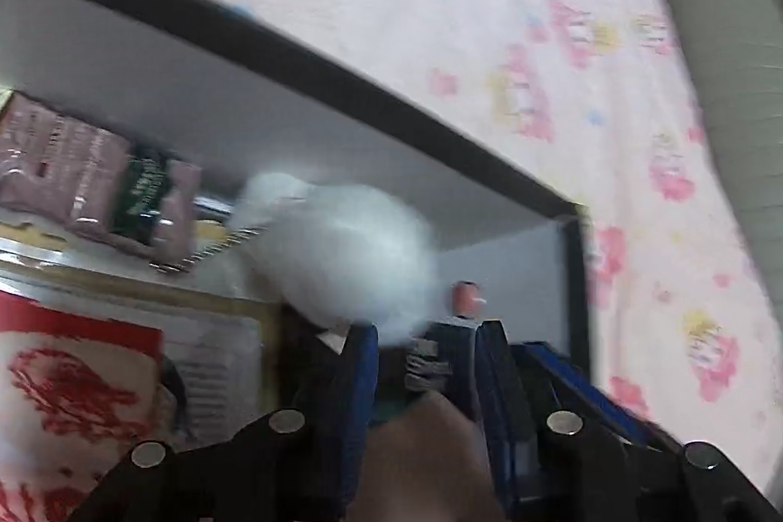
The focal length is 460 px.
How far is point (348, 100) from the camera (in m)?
0.121
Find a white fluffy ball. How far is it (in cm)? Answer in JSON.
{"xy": [351, 246], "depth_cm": 14.8}
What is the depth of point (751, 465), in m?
0.386
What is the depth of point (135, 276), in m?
0.126
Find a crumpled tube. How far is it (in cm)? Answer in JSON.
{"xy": [28, 141], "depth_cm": 9.9}
